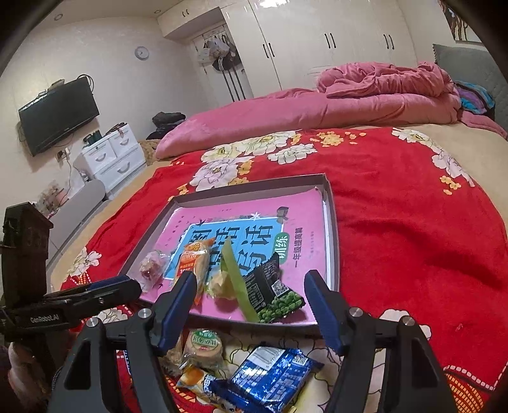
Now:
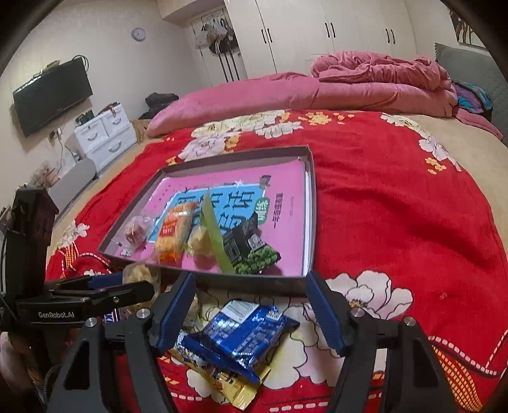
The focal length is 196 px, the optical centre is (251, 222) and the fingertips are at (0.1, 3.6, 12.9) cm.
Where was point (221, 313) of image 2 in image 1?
[248, 361]
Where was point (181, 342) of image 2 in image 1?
[208, 386]
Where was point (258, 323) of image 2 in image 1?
[285, 369]
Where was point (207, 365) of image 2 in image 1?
[235, 408]
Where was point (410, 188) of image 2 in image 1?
[428, 215]
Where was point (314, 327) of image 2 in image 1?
[338, 367]
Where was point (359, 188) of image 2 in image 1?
[379, 220]
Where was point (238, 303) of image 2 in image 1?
[264, 349]
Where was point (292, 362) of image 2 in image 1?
[316, 401]
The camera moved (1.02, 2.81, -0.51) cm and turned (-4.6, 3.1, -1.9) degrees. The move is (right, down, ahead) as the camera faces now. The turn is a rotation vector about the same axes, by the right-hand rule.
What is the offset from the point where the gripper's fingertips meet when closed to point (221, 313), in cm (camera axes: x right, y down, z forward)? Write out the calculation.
In image 1: (248, 361)
Lens distortion: too large to triangulate
Estimated depth: about 13.9 cm
Right of the camera: about -2.4 cm
Down from the camera: about 7.1 cm
From the fingertips = (right, down, depth) - fingertips = (-2.4, 7.1, 13.9) - (0.1, 3.6, 12.9) = (-2.5, 3.5, 1.0) cm
Is that point where the fingertips would close? no
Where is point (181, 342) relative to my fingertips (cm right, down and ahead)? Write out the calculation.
In image 1: (208, 386)
Lens distortion: too large to triangulate
Estimated depth: about 12.9 cm
Right of the camera: about -5.7 cm
Down from the camera: about 9.7 cm
From the fingertips = (right, down, depth) - fingertips = (-5.7, 9.7, 12.9) - (0.1, 3.6, 12.9) = (-5.8, 6.1, 0.0) cm
Is that point where the fingertips would close? no
